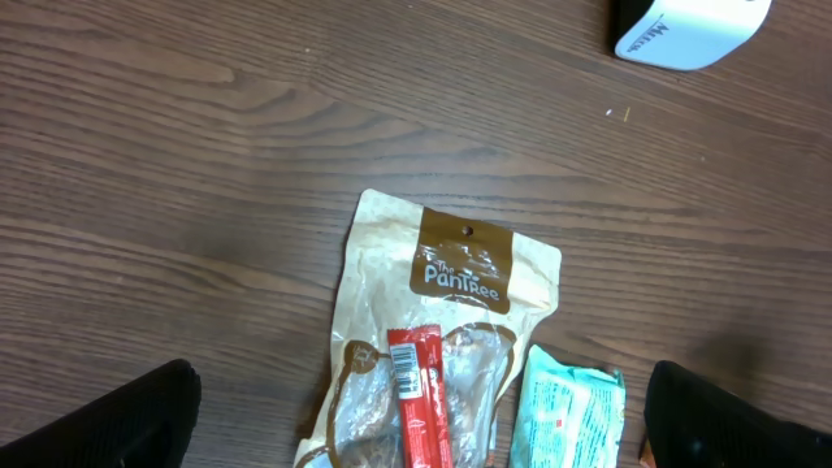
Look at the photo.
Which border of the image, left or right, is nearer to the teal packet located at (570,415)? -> Right.
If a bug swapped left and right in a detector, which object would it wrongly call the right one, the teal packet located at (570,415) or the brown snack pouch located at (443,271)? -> The brown snack pouch.
